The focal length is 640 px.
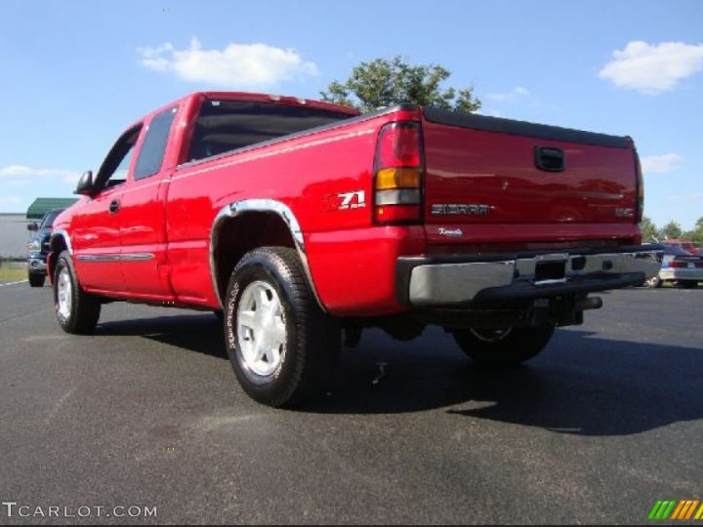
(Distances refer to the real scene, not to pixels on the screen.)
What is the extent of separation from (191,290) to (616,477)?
9.71 feet

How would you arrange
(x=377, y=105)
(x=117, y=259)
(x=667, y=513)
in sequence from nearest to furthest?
(x=667, y=513), (x=117, y=259), (x=377, y=105)

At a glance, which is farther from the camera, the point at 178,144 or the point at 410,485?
the point at 178,144

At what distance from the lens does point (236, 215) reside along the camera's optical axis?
149 inches

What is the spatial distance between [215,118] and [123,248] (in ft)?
4.44

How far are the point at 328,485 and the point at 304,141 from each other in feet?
5.70

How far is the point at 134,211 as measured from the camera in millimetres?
5095

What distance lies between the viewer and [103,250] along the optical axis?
18.6 feet

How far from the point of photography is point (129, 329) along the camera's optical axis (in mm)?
6993

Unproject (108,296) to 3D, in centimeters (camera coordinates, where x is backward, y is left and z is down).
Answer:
(-589, 224, 30)

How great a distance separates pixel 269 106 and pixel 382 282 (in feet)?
8.84

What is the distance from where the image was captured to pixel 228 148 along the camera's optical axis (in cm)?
492

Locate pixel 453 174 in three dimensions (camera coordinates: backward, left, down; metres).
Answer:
(-3.00, -0.48, -0.42)

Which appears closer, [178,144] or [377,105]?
[178,144]

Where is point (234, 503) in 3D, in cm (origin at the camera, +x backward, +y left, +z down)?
(-238, 43, 89)

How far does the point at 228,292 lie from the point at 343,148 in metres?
1.34

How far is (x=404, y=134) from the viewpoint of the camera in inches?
113

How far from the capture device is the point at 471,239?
3.03m

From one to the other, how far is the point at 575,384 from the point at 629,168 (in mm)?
1416

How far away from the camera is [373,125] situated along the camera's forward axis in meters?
2.96

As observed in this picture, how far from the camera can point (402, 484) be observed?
253 centimetres

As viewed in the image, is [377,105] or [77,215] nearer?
[77,215]

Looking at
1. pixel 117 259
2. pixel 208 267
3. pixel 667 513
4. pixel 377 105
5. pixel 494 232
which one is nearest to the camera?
pixel 667 513
